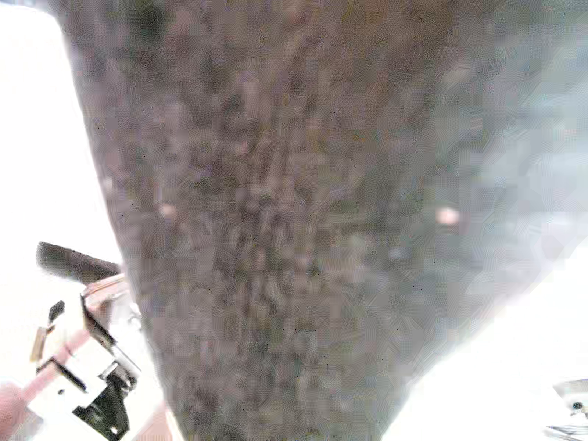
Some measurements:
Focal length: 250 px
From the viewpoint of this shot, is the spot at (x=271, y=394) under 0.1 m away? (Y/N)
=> Y
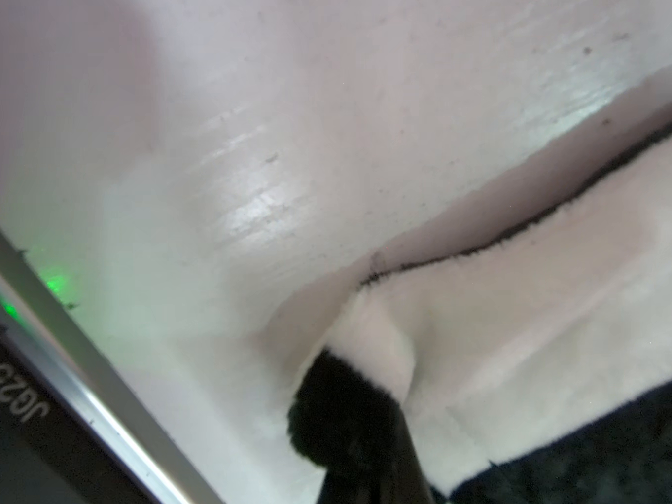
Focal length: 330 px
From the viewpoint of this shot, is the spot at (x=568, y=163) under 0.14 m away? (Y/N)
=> Y
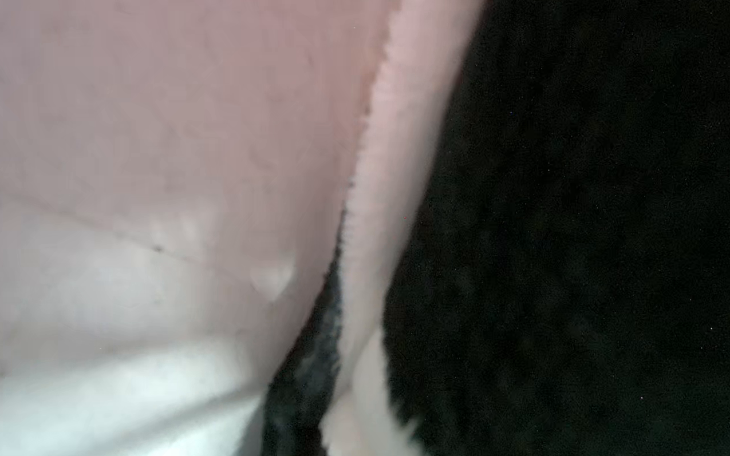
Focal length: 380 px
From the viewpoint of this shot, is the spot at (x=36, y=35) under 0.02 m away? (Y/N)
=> N
